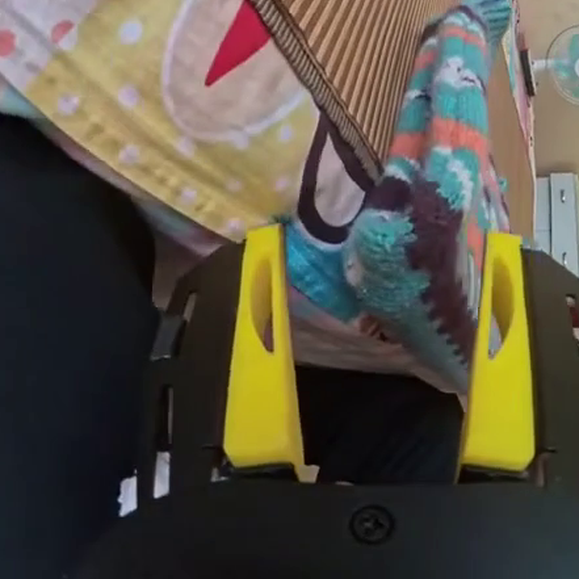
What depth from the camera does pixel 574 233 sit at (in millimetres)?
2092

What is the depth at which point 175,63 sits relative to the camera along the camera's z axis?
142 millimetres

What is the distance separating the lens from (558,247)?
212.6 cm

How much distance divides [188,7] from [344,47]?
0.119m

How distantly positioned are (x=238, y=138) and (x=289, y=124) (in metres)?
0.032

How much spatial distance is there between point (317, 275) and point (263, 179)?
66 mm

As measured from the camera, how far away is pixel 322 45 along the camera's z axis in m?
0.191

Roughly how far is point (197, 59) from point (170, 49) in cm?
1.4

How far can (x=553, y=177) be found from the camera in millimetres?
2298

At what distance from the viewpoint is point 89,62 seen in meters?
0.121

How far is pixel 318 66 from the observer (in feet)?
0.624

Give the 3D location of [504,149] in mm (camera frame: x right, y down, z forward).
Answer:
(543, -357, 786)

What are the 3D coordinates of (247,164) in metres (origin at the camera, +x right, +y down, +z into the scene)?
(-0.024, -0.063, 0.186)

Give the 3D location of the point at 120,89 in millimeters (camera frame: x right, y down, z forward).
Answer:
(-76, -78, 136)

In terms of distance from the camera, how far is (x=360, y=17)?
21.9cm

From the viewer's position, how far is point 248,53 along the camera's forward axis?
0.525 ft

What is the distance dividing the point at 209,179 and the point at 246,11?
85mm
